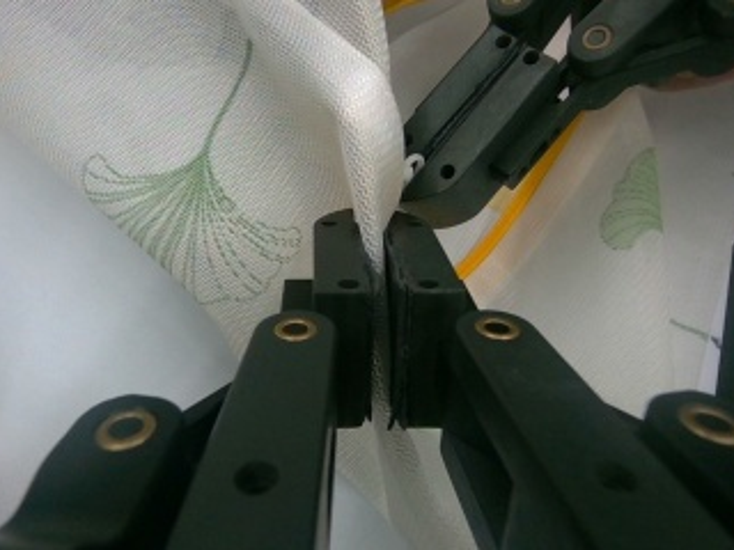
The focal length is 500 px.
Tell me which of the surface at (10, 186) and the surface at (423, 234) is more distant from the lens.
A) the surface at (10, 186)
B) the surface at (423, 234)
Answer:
A) the surface at (10, 186)
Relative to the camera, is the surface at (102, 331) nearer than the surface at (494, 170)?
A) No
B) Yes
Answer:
A) No
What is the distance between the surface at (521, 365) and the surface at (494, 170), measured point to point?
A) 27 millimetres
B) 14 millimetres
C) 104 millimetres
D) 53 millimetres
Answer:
D) 53 millimetres
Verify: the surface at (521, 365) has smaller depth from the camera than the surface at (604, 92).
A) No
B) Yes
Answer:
B) Yes
